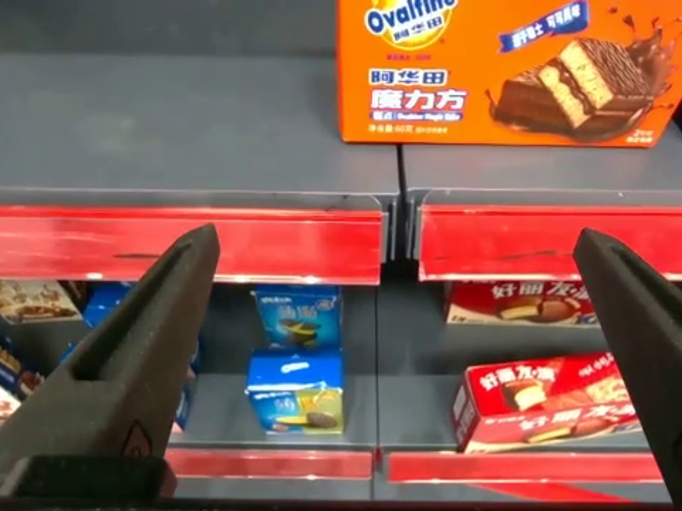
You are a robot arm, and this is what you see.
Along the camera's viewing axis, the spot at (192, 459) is 0.563 m out.
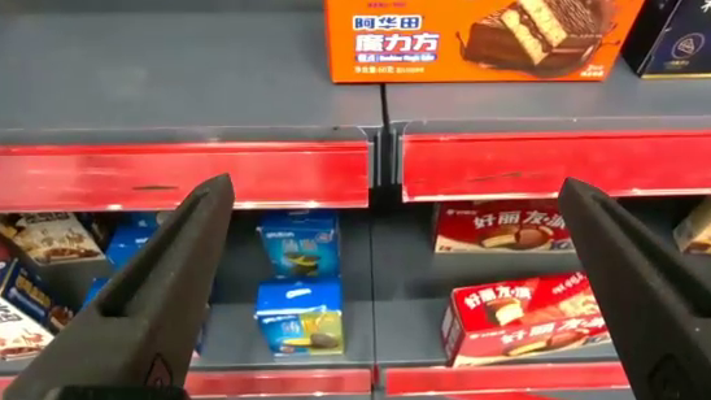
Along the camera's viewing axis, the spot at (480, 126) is 0.243 m out.
